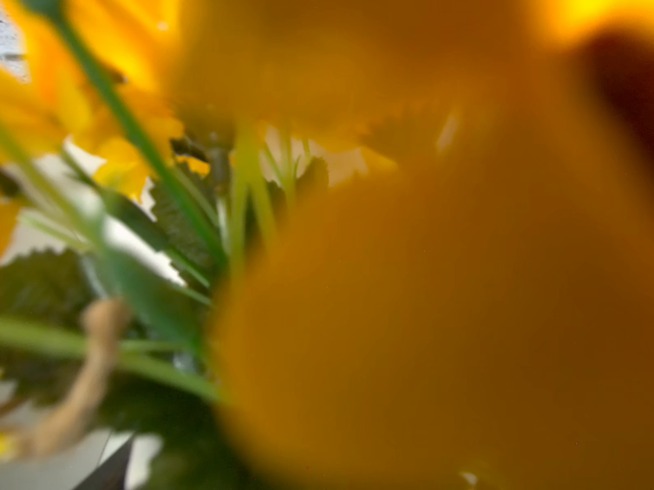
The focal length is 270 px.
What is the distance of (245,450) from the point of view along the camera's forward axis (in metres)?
0.074

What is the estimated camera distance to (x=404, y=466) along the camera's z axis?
0.232 ft

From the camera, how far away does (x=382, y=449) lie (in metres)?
0.072

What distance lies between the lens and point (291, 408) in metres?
0.077
